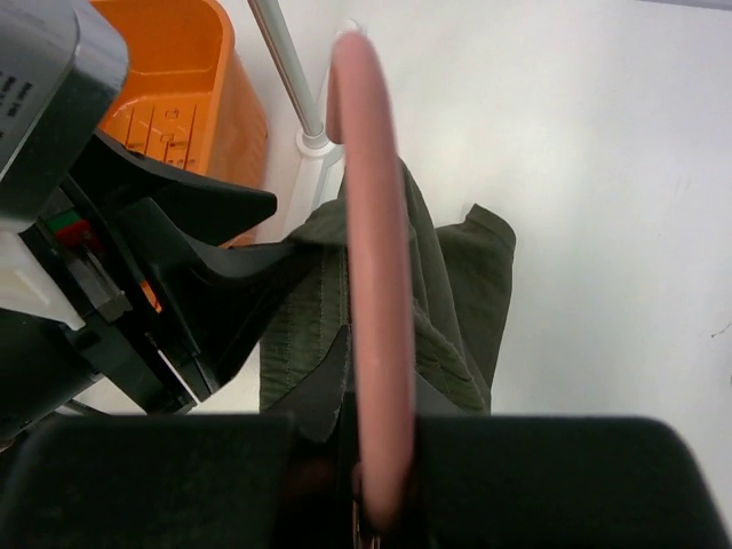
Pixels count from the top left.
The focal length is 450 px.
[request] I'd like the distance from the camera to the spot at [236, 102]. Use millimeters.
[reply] 466 mm
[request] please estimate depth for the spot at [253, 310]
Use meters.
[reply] 0.179 m
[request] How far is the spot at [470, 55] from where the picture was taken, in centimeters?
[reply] 58.9 cm
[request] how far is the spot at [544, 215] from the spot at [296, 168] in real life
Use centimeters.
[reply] 30.9 cm
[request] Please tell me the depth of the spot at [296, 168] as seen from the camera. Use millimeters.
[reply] 574 mm
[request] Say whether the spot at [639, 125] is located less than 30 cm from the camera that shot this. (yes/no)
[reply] No
